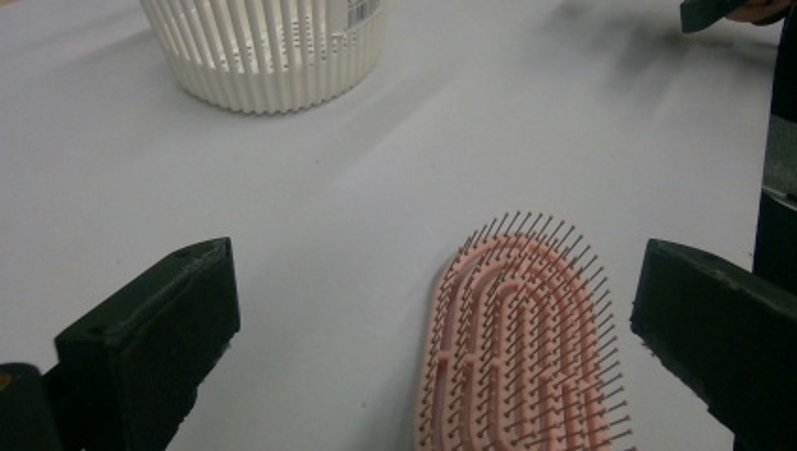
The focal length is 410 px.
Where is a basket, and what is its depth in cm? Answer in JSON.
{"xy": [267, 55], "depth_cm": 21.4}
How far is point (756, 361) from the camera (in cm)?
6.5
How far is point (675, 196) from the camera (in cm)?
24.5
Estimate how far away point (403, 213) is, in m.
0.216
